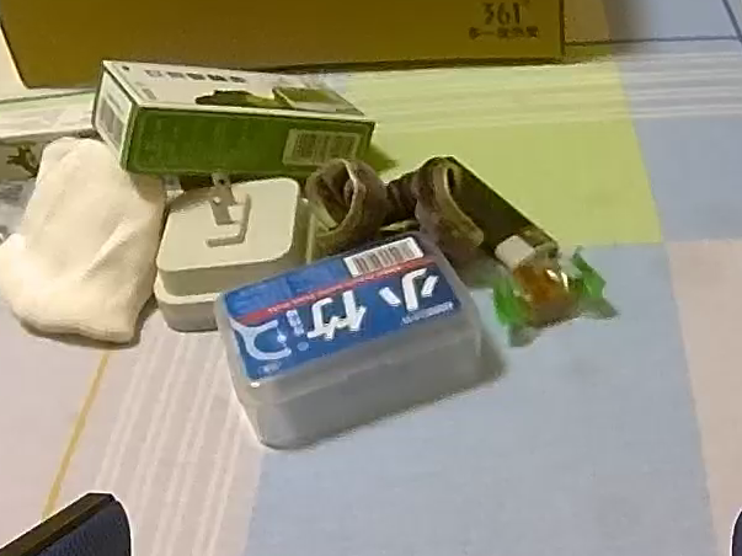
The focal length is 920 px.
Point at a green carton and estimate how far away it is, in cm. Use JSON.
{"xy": [238, 129], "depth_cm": 37.6}
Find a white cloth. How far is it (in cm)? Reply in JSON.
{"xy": [78, 249], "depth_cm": 36.4}
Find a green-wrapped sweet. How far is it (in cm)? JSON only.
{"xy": [544, 293], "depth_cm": 33.7}
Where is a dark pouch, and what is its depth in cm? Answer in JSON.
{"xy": [411, 196], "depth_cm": 35.3}
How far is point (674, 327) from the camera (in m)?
0.34
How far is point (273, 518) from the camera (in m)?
0.29
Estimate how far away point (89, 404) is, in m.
0.33
